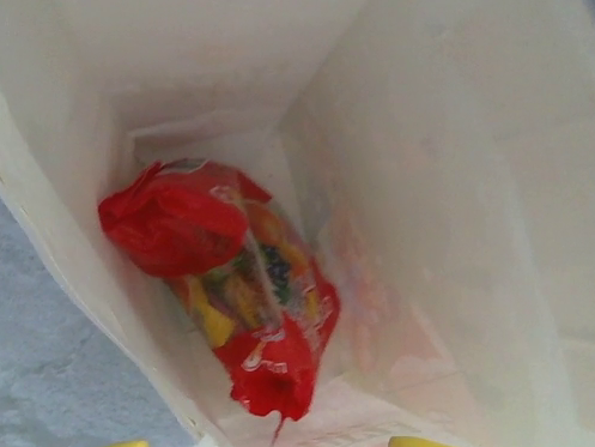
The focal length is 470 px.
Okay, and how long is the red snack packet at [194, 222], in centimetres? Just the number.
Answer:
14.8
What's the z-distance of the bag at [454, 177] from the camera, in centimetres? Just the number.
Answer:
19.4
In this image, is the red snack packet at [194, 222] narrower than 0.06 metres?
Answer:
no
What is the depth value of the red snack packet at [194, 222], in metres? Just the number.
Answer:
0.238
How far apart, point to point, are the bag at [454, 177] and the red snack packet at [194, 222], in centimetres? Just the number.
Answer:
12.3
